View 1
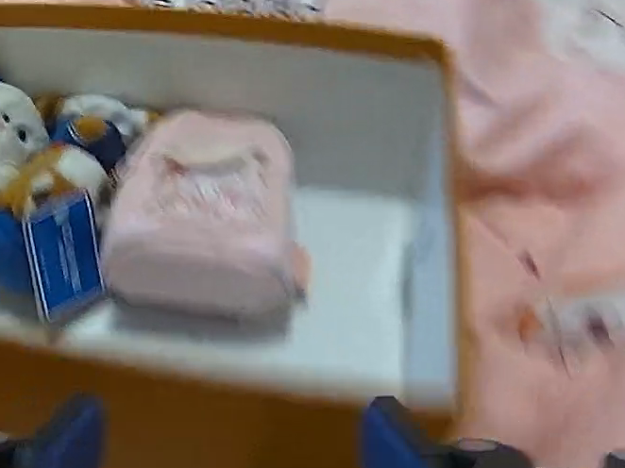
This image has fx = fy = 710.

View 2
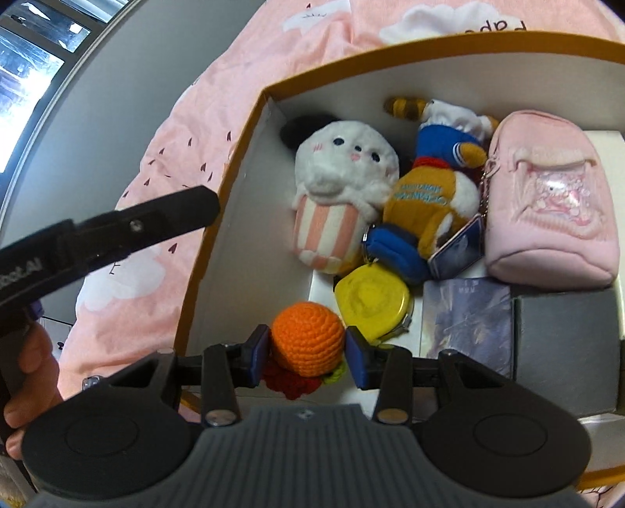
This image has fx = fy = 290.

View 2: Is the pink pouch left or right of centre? Right
